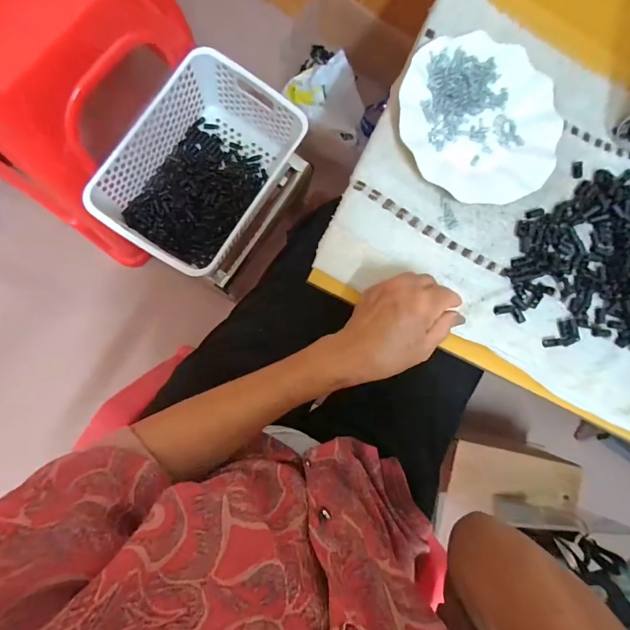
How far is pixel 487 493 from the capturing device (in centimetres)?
68.9

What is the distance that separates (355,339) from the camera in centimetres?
31.4

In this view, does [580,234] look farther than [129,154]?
No

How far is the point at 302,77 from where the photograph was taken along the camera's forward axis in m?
0.86

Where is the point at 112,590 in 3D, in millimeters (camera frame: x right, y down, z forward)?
(-85, 116, 155)

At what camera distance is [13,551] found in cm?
17.6

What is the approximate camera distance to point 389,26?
0.82m

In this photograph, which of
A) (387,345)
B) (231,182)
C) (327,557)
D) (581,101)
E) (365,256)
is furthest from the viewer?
(231,182)

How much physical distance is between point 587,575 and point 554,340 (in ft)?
1.66

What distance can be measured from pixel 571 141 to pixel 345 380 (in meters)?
0.40

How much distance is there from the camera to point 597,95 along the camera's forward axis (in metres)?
0.44

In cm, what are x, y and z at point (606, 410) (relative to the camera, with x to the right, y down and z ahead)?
(33.6, 11.0, 42.4)

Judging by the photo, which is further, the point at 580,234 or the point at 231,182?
the point at 231,182

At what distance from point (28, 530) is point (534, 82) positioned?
578mm

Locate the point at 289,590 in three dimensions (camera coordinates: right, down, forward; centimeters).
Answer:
(-1.4, 15.6, 20.8)

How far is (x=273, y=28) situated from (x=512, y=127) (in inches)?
29.45

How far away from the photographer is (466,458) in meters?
0.69

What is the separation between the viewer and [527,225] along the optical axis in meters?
0.42

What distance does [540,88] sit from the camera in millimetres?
409

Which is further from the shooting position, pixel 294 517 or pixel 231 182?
pixel 231 182

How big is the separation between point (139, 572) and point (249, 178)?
61.1 cm

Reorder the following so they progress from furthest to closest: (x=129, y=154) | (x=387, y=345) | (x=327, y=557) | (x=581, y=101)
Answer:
(x=129, y=154)
(x=581, y=101)
(x=387, y=345)
(x=327, y=557)

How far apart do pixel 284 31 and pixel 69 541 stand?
42.00 inches
